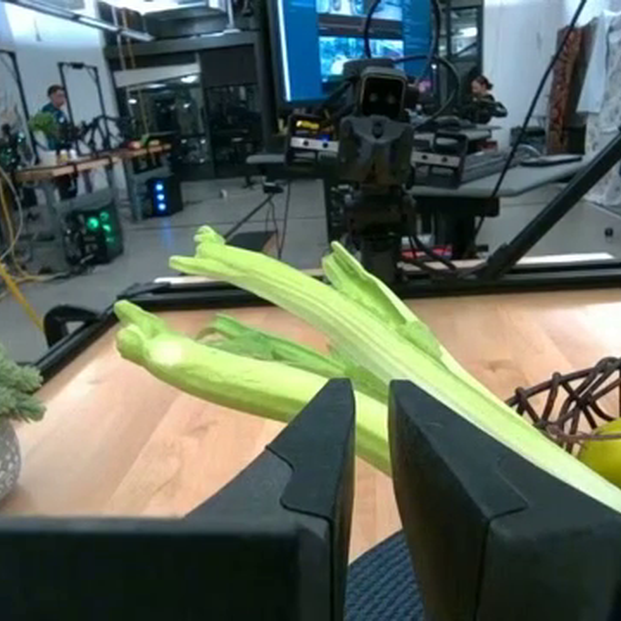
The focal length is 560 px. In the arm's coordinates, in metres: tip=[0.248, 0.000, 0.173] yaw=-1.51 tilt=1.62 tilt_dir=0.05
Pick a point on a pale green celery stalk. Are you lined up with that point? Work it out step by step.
Pale green celery stalk: at (368, 338)
Where the gripper would land if lowered vertically: below the image
Gap right in the image ≈ 0.005 m
Gap up in the image ≈ 0.082 m
Image right, in the arm's axes = (cos(yaw), sin(yaw)) = (cos(-1.51), sin(-1.51)) = (0.061, -0.998)
Image up, in the arm's axes = (-sin(yaw), cos(yaw)) = (0.998, 0.061)
Move = gap right × image right + gap up × image up = 0.005 × (0.061, -0.998) + 0.082 × (0.998, 0.061) = (0.082, 0.000) m
Goal = tip + move = (0.248, 0.000) + (0.082, 0.000) = (0.330, 0.000) m
Distance to move = √(0.082² + 0.000²) = 0.082 m
Lined up (within 0.02 m)? 0.082 ≥ 0.02, so no
